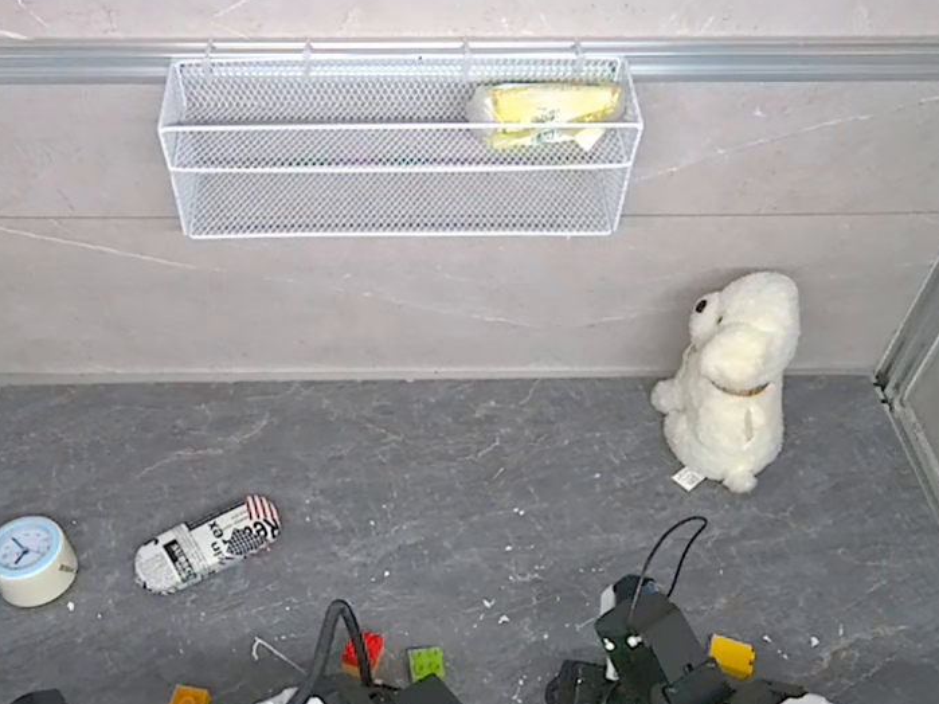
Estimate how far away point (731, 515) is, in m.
1.103
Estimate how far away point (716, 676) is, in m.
0.720
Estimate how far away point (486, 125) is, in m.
0.883
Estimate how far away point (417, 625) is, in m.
1.012
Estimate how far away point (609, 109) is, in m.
0.858
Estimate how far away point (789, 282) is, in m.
1.030
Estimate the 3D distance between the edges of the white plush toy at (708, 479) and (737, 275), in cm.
22.6
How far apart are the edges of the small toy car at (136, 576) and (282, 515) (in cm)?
16.5
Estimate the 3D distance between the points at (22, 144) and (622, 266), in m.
0.675
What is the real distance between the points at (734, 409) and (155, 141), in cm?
65.8
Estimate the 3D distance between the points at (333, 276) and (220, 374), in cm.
21.1
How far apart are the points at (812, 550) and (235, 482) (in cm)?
64.8
